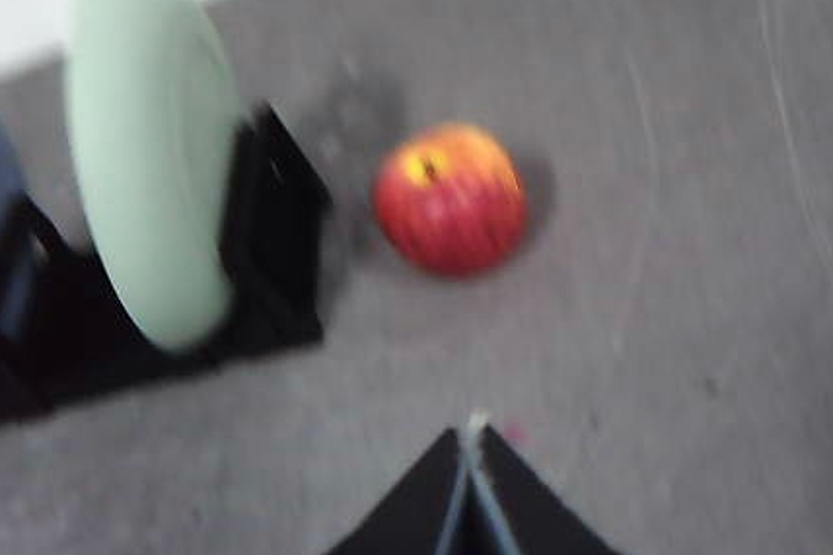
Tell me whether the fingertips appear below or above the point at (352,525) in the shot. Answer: In the shot, the fingertips are above the point at (352,525).
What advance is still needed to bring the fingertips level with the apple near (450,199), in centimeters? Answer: About 28.3 centimeters, forward only.
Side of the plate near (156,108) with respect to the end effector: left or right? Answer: Going by the photo, left.
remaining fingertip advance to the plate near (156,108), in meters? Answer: That'd be 0.251 meters.
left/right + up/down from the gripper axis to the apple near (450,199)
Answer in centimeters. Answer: Move the gripper 1.0 centimeters left and 4.2 centimeters down.
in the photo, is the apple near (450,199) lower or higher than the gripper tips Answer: The apple near (450,199) is higher in the photo.
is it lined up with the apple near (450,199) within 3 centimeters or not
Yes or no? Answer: No
